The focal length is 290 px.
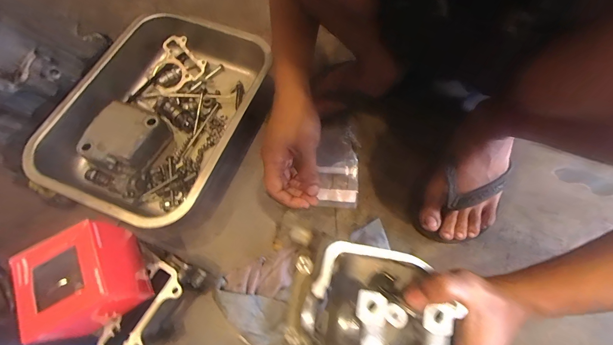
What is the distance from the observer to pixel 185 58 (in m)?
0.56

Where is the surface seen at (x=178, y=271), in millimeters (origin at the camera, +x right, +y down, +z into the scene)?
(-144, 111, 322)

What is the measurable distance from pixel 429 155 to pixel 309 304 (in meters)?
0.33

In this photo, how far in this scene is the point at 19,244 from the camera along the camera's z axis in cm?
44.3

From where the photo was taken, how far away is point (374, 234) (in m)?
0.41

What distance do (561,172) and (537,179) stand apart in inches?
1.67

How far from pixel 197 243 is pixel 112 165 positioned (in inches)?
6.89

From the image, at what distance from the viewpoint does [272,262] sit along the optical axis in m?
0.40

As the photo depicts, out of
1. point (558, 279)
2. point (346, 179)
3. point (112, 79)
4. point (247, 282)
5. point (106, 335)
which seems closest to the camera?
point (558, 279)

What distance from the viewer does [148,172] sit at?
44.8cm

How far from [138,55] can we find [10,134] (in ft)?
0.75

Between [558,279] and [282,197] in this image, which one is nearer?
[558,279]

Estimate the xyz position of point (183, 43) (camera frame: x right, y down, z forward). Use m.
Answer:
(-0.230, -0.240, 0.533)

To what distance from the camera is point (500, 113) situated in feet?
1.28

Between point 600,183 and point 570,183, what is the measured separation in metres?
0.04

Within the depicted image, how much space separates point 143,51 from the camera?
0.53m

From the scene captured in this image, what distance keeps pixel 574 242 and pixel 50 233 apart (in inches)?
32.23

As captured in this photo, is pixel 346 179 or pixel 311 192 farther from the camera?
pixel 346 179

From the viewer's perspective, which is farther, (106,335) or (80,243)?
(106,335)

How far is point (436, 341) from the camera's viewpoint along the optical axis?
198 mm

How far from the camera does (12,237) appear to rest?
441 millimetres

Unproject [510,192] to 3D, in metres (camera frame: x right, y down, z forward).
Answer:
(0.318, 0.031, 0.449)

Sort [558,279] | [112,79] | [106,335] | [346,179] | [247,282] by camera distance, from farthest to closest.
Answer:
[112,79] → [346,179] → [247,282] → [106,335] → [558,279]
